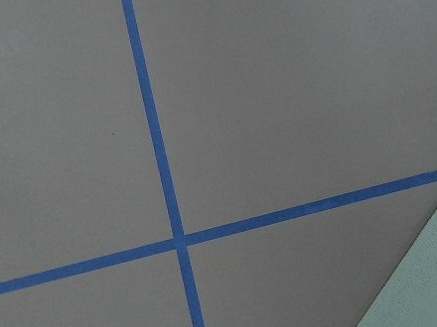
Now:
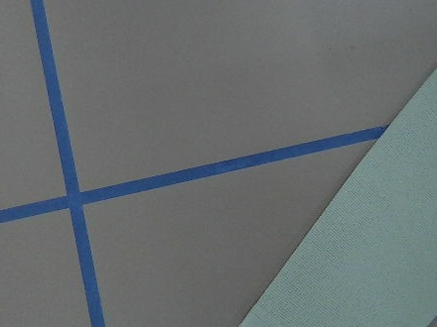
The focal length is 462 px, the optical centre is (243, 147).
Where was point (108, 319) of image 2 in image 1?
out of view
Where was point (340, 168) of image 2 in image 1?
[423, 206]
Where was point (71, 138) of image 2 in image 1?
[174, 187]
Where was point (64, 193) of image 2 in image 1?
[170, 236]
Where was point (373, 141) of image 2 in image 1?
out of view
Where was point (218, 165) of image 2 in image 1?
[306, 207]
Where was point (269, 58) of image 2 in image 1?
[348, 105]
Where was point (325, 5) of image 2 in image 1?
[399, 51]
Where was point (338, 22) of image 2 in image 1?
[412, 66]
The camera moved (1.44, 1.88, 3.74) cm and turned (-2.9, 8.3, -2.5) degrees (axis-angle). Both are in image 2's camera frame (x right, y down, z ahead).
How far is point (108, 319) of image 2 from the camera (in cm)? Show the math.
Same point in image 1: out of view, so can't triangulate
Estimated depth ≈ 36.2 cm
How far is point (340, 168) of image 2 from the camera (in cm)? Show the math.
Same point in image 1: (423, 206)
Lens distortion: small
Without the rotation = (423, 206) rotated by (2.9, -8.3, 2.5) degrees = (347, 186)
Disparity in y = 186 - 168 = 18 px
Pixels from centre = 186 - 147 = 39 px
Depth = (focal length · move down - pixels from centre · move ahead) / disparity = (462 · 1.88 - 39 · 3.74) / 18 = (868.56 - 145.86) / 18 = 722.7 / 18 = 40.2 cm
